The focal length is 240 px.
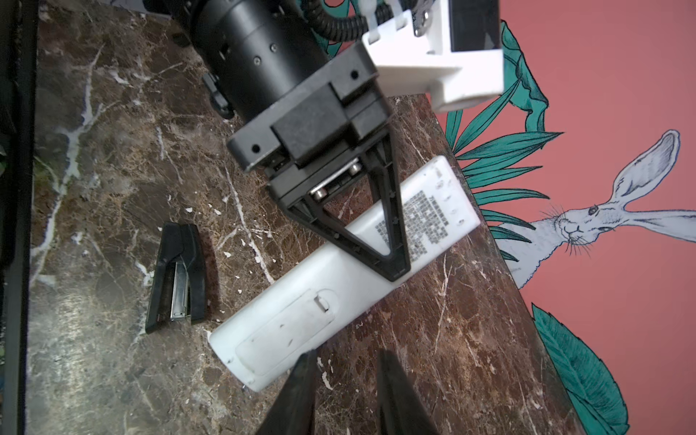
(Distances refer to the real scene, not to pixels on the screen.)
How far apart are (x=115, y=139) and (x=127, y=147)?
0.015 meters

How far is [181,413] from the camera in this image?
23.3 cm

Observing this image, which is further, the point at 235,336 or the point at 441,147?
the point at 441,147

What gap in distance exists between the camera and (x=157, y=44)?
1.204 feet

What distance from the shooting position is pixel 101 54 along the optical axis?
1.067 ft

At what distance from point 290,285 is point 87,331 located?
0.228 meters

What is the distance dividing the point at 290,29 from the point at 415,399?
0.468 feet

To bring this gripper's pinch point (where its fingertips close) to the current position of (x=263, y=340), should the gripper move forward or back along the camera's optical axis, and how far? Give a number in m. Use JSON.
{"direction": "forward", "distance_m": 0.054}

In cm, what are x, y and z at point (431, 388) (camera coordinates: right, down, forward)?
(12.5, 22.2, 35.5)

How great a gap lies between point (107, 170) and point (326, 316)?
0.312 meters

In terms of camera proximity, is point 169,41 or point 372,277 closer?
point 372,277

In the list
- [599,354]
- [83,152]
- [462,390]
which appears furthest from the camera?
[599,354]

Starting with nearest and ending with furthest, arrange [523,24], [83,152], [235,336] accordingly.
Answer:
[235,336]
[83,152]
[523,24]

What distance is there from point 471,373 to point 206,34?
0.496 m

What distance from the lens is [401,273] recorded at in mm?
147

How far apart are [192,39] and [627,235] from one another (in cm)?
63.7

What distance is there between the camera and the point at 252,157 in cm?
9.3

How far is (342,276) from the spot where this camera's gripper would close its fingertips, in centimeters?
5.9

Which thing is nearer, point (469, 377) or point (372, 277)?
point (372, 277)

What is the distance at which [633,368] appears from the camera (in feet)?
1.401

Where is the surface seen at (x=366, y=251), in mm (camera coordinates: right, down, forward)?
(13, 15, 143)

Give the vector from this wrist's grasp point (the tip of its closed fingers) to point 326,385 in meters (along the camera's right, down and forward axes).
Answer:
(-0.021, 0.132, 0.203)

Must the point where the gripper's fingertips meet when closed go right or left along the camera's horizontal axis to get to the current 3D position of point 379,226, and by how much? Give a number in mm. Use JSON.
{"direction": "right", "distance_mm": 22}

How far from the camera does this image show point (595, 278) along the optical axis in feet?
1.493

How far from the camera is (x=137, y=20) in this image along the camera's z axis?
14.45 inches

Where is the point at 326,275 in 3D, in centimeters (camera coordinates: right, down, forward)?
(-1.1, 2.9, 14.8)

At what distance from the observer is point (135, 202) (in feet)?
0.919
